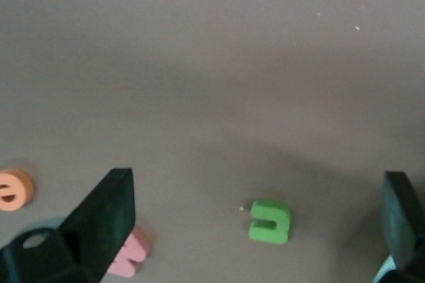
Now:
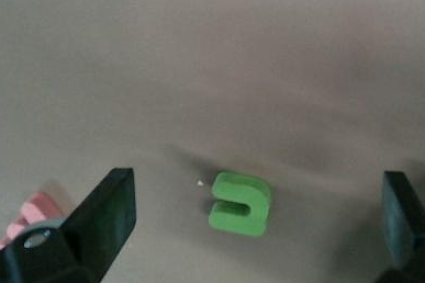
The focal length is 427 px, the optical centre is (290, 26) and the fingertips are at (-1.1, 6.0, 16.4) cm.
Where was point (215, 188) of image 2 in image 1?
[252, 211]
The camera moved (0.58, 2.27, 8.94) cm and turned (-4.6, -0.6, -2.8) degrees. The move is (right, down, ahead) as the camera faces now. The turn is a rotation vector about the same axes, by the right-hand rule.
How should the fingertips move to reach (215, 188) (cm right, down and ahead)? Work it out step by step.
Same point in image 1: (252, 211)
Lens distortion: small
Corrected for the turn = (252, 211) rotated by (4.6, 0.6, 2.8) degrees = (250, 170)
Shift in x = 250 - 215 = 35 px
Pixels from centre = 250 - 290 = -40 px
Depth = (focal length × move right - pixels from centre × move ahead) / shift = (427 × 0.58 - (-40) × 8.94) / 35 = (247.66 - (-357.6)) / 35 = 605.26 / 35 = 17.3 cm
Right of the camera = (x - centre x) × depth / focal length = (215 - 290) × 17.3 / 427 = -3.0 cm
Down from the camera = (y - centre y) × depth / focal length = (188 - 26) × 17.3 / 427 = 6.6 cm
From the fingertips = (right, down, depth) - fingertips = (-3.0, 6.6, 17.3) - (-1.1, 6.0, 16.4) = (-1.9, 0.6, 0.9) cm
Between the fingers? maybe
